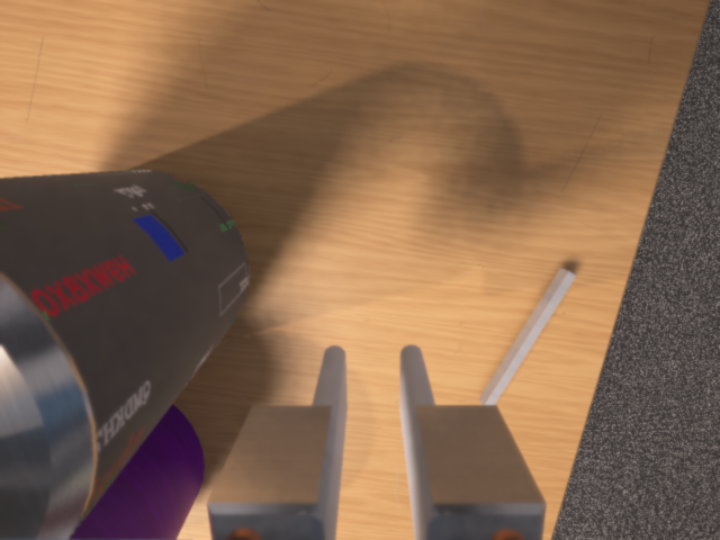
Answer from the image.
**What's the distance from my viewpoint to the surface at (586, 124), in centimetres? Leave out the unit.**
15.9

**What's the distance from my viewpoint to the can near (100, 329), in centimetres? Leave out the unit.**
7.6

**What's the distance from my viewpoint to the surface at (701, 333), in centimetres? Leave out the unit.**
84.2

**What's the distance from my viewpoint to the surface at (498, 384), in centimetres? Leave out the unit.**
17.8

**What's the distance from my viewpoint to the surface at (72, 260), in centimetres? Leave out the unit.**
7.8

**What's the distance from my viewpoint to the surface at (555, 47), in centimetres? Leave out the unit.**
15.2

